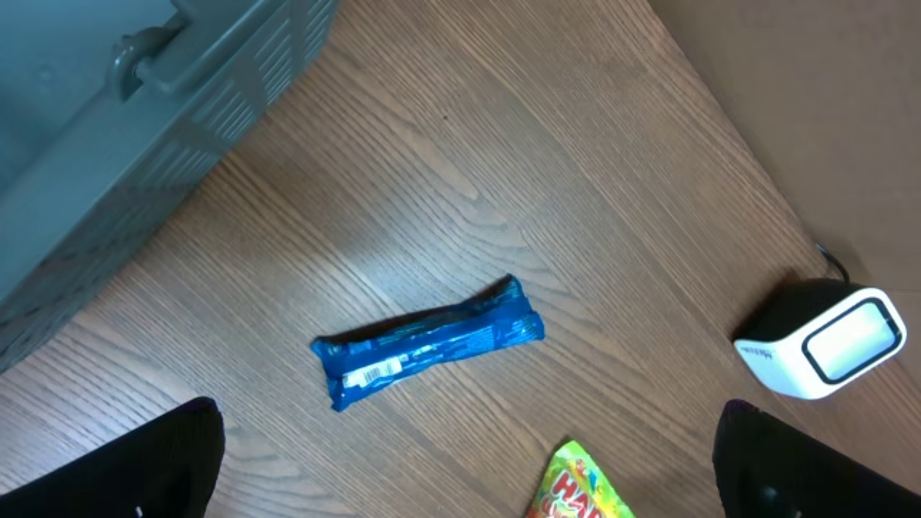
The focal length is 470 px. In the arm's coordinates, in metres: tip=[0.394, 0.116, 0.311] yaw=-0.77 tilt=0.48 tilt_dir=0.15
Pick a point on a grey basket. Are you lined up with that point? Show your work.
Grey basket: at (112, 141)
Spot straight below the gripper: (350, 269)
Gap right in the picture: about -0.095 m
Gap up in the picture: about 0.068 m
Picture right, in the arm's axes = (cos(yaw), sin(yaw)) = (cos(-0.77), sin(-0.77)) = (0.718, -0.696)
Picture up, in the arm's axes = (-sin(yaw), cos(yaw)) = (0.696, 0.718)
Move = gap right * picture right + gap up * picture up = -0.095 * (0.718, -0.696) + 0.068 * (0.696, 0.718) = (-0.021, 0.115) m
Goal = tip + move = (0.394, 0.116) + (-0.021, 0.115) = (0.373, 0.231) m
Distance to move = sqrt((-0.021)^2 + 0.115^2) = 0.117 m
Lined up (within 0.02 m)? 0.117 >= 0.02, so no
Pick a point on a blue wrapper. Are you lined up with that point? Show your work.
Blue wrapper: at (471, 328)
Spot straight below the gripper: (350, 269)
Gap right in the picture: about 0.098 m
Gap up in the picture: about -0.050 m
Picture right, in the arm's axes = (cos(yaw), sin(yaw)) = (cos(-0.77), sin(-0.77)) = (0.718, -0.696)
Picture up, in the arm's axes = (-sin(yaw), cos(yaw)) = (0.696, 0.718)
Move = gap right * picture right + gap up * picture up = 0.098 * (0.718, -0.696) + (-0.050) * (0.696, 0.718) = (0.036, -0.104) m
Goal = tip + move = (0.394, 0.116) + (0.036, -0.104) = (0.430, 0.012) m
Distance to move = sqrt(0.036^2 + (-0.104)^2) = 0.110 m
Lined up (within 0.02 m)? 0.110 >= 0.02, so no
